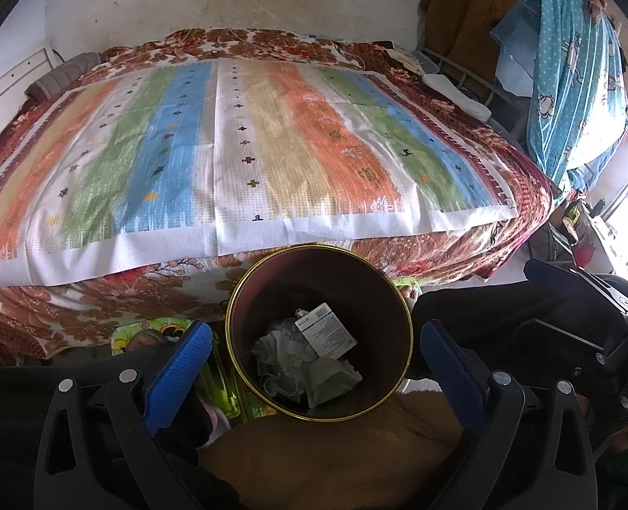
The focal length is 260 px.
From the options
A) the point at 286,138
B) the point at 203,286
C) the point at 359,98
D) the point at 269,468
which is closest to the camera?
the point at 269,468

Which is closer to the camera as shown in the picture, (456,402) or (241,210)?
(456,402)

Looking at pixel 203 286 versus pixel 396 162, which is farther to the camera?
pixel 396 162

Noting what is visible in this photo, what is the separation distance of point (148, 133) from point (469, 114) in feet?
3.689

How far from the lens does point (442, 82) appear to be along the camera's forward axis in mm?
950

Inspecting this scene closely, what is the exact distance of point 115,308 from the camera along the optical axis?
0.359 meters

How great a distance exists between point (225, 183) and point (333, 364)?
0.327m

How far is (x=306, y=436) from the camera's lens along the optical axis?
10.95 inches

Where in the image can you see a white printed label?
(326, 323)

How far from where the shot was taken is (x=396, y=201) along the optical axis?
1.328 ft

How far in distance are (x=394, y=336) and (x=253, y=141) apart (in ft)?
1.285

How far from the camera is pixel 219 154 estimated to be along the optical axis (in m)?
0.371

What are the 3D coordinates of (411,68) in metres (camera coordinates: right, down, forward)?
(0.502, -0.961, 1.009)

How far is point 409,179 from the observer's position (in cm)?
44.2

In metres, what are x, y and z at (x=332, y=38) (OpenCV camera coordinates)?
(0.095, -1.144, 1.012)

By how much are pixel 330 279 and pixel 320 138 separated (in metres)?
0.268

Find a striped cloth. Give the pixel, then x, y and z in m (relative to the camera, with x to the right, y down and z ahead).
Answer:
(226, 150), at (-0.142, -0.169, 0.382)

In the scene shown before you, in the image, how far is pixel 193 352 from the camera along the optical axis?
90mm

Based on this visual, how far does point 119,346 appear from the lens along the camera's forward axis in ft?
1.432
